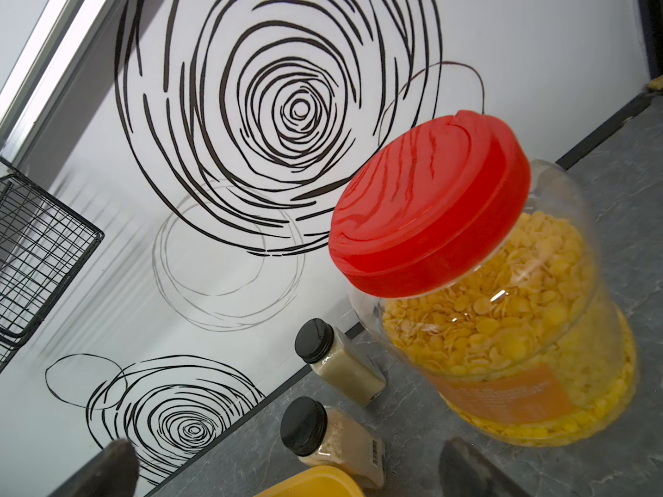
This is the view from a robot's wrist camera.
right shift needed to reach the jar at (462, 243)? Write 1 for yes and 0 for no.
1
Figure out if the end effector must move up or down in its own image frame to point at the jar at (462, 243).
Up
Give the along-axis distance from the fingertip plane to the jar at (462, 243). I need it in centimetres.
Approx. 6.4 centimeters
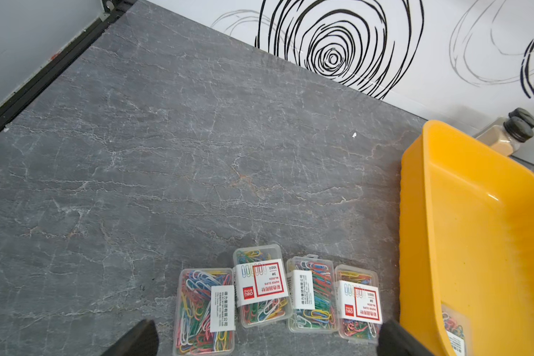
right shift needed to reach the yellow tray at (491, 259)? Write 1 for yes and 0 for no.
1
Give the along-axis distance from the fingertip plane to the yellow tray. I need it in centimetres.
Approx. 22.7 centimeters
